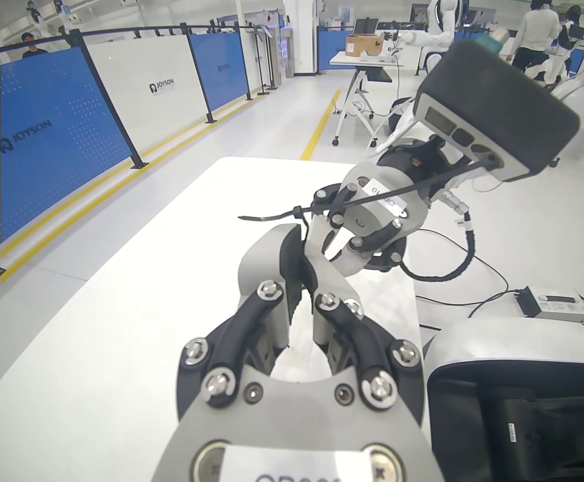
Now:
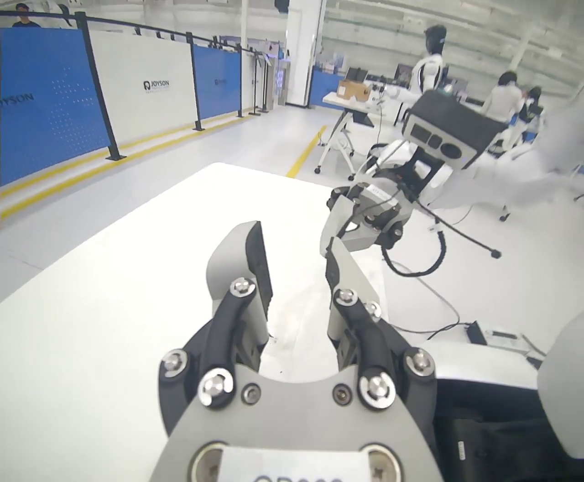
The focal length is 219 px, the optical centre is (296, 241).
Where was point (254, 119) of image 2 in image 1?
[264, 99]
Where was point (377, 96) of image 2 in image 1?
[392, 45]
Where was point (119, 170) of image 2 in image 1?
[145, 177]
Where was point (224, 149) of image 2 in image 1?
[238, 137]
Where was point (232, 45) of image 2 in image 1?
[230, 25]
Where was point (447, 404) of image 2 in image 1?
[495, 384]
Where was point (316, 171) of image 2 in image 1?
[334, 143]
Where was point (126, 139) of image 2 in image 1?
[145, 146]
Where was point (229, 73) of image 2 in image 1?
[231, 56]
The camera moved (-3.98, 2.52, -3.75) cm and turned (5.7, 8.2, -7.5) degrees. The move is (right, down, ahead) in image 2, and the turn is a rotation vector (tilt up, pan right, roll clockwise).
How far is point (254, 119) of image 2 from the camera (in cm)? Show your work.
Match in image 1: (264, 99)
Lens distortion: small
Without the rotation = (264, 99) rotated by (-5.7, -8.2, 7.5) degrees = (251, 120)
Shift in x = 251 - 254 = -3 px, too small to triangulate
Estimated depth ≈ 422.6 cm
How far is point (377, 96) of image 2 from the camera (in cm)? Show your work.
Match in image 1: (392, 45)
Lens distortion: too large to triangulate
Estimated depth ≈ 216.7 cm
